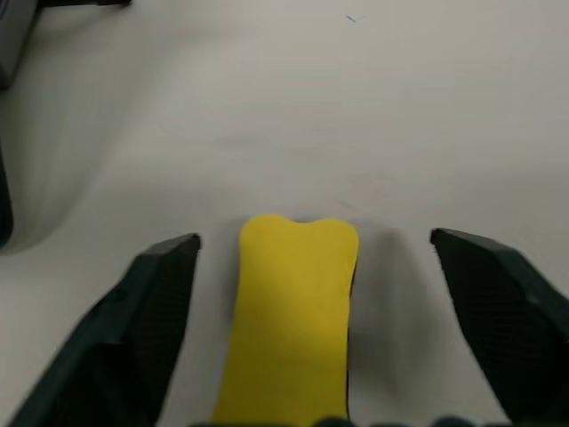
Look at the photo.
Query: Please estimate how far the eraser near (293, 311) lies from the point at (260, 245).
Result: ~0.021 m
Query: The eraser near (293, 311) and the point at (329, 200): which is further from the camera?
Result: the point at (329, 200)
Query: Quick one: the point at (414, 366) or the point at (255, 140), which is farther out from the camera?
Result: the point at (255, 140)
Query: Camera distance of the point at (232, 374)?
Result: ~0.085 m
Query: Camera-to-point at (248, 292) range?
Result: ~0.094 m
